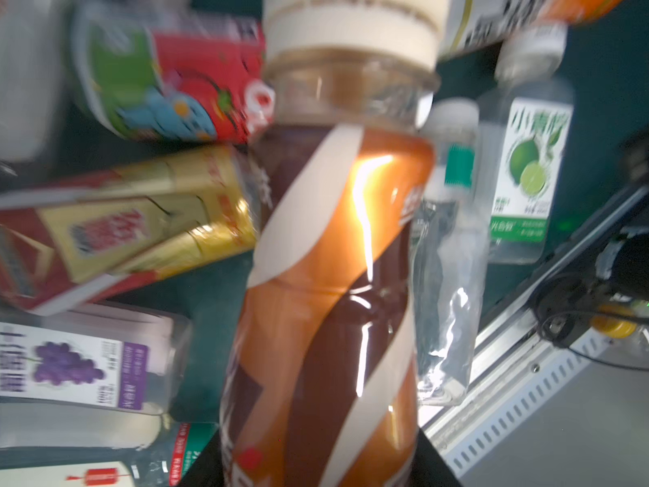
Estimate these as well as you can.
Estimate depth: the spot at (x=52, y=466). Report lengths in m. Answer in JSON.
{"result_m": 0.159}

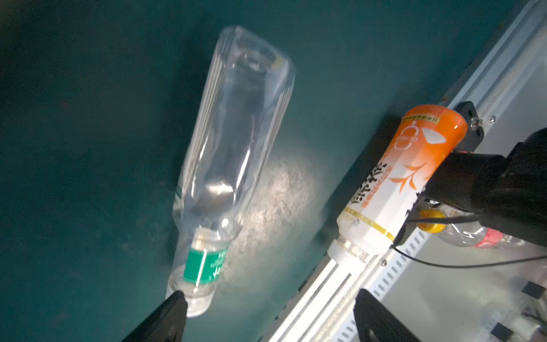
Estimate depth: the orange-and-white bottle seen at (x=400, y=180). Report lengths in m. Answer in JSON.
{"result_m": 0.198}

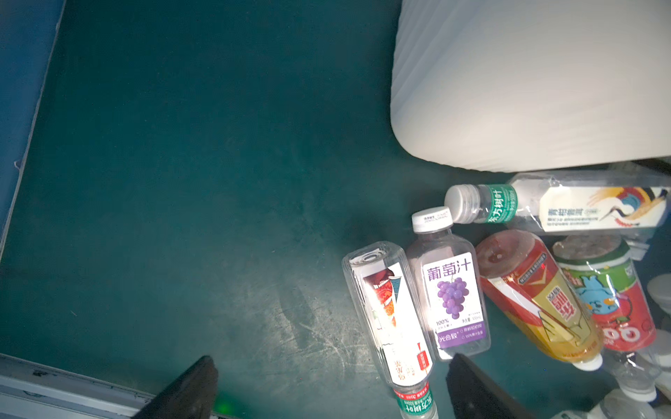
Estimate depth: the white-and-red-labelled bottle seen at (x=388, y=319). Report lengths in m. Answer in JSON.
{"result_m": 0.219}

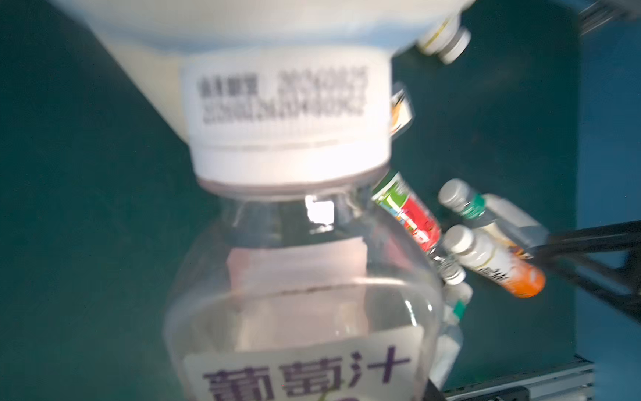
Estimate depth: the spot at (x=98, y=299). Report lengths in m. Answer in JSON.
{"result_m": 0.267}

